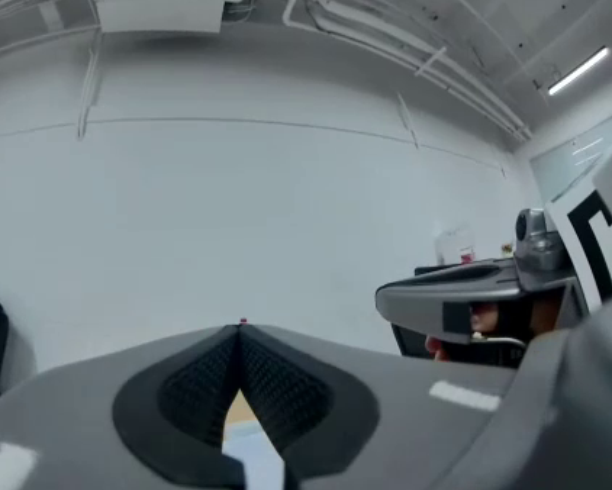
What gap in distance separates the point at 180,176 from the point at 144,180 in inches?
7.76

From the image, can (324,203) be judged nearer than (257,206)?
No

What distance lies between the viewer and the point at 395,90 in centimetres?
215.8

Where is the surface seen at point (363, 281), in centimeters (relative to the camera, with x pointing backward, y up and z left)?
(-142.2, -23.2, -36.2)

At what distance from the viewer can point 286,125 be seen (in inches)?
53.20

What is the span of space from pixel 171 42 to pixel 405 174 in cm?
220.1

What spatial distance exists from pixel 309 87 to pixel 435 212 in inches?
60.24

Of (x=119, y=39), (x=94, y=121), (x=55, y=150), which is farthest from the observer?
(x=119, y=39)

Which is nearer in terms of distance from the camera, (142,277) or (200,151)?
(142,277)

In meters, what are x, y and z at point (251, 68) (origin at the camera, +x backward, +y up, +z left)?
(-1.318, 1.338, 0.334)

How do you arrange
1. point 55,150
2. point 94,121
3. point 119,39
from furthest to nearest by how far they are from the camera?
point 119,39
point 94,121
point 55,150

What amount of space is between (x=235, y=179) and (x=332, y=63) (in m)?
1.689

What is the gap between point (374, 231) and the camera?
5.043 feet

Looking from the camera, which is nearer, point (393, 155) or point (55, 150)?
point (55, 150)

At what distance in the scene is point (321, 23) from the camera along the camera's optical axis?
1.143 meters

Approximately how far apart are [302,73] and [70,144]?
71.24 inches

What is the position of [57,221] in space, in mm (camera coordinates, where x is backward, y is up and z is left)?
(-624, 85, 1198)

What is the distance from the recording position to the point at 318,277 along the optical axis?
127.5 cm

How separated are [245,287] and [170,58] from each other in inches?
66.27

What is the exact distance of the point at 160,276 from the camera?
34.49 inches

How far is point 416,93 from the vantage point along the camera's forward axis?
7.924 ft

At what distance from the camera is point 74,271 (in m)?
0.661

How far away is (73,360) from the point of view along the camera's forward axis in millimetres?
603
